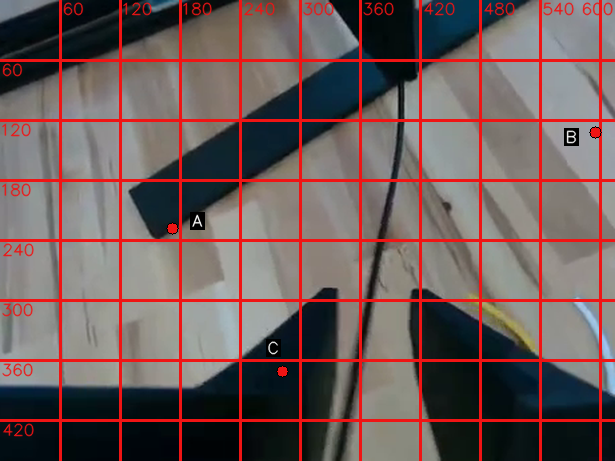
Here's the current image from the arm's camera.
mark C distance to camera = 6.3 centimeters
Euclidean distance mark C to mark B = 34.2 centimeters
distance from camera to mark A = 34.6 centimeters
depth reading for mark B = 30.8 centimeters
